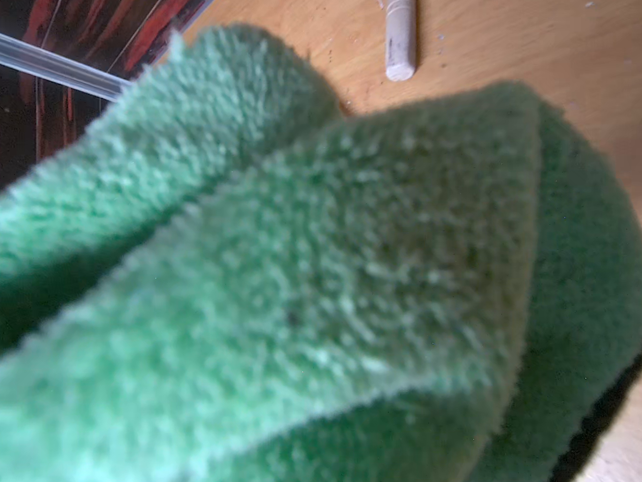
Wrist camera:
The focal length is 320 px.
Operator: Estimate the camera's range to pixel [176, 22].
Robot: Somewhere near 59.2cm.
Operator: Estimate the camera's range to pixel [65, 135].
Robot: Somewhere near 69.8cm.
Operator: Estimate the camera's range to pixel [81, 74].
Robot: Somewhere near 71.2cm.
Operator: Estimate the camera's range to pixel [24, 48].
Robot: Somewhere near 63.8cm.
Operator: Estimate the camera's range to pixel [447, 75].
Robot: Somewhere near 26.3cm.
